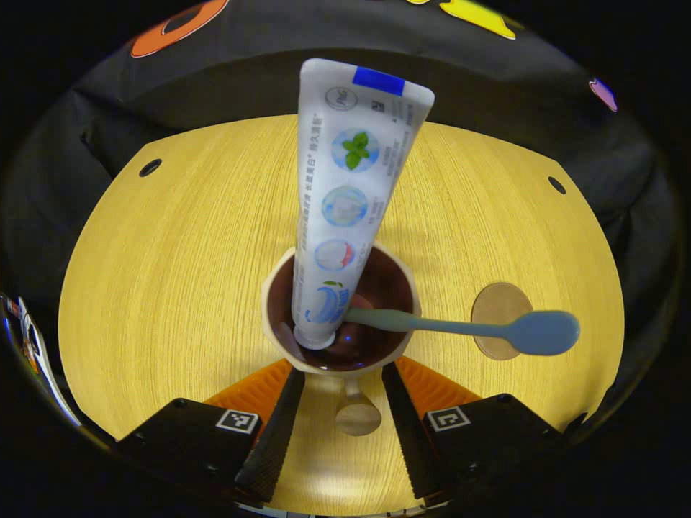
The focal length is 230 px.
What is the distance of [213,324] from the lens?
0.184m

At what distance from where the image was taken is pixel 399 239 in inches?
9.66

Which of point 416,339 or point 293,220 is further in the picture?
point 293,220

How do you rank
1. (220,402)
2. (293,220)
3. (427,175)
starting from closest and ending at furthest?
(220,402) < (293,220) < (427,175)

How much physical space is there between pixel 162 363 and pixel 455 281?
323 millimetres

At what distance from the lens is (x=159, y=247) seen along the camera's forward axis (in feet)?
0.731

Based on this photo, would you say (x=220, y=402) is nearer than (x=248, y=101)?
Yes

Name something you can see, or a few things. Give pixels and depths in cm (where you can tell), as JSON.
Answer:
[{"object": "white toothpaste tube", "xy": [348, 194]}, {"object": "wooden desktop", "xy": [175, 273], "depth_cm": 20.7}, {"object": "pale green toothbrush", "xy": [463, 327]}, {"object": "beige cup", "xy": [391, 283]}, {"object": "round brown coaster", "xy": [499, 303]}]

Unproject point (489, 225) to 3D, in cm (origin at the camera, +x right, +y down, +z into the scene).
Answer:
(19.6, -5.3, 26.7)

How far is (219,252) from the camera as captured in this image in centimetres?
22.2

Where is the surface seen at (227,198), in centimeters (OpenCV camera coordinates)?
(-15.6, -9.3, 26.8)

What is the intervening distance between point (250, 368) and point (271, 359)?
2.2 cm

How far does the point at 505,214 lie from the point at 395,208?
179mm

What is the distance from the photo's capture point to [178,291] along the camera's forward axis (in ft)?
0.646

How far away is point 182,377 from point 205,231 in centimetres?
18.7

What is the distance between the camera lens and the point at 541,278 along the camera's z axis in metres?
0.227

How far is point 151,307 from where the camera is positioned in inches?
7.20

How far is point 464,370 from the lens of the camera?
169 millimetres
